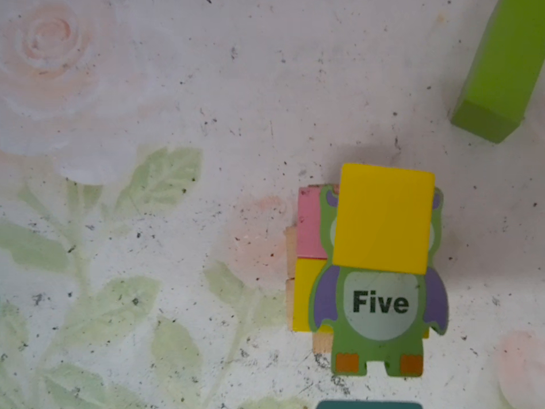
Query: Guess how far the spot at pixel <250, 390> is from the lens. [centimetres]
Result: 21 centimetres
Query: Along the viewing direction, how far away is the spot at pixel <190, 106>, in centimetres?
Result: 24 centimetres
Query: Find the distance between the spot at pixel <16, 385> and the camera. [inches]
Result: 9 inches
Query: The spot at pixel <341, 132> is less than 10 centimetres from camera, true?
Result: no
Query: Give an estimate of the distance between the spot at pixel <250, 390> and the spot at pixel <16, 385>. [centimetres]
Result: 13 centimetres
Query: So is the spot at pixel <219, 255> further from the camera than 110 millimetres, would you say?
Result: yes
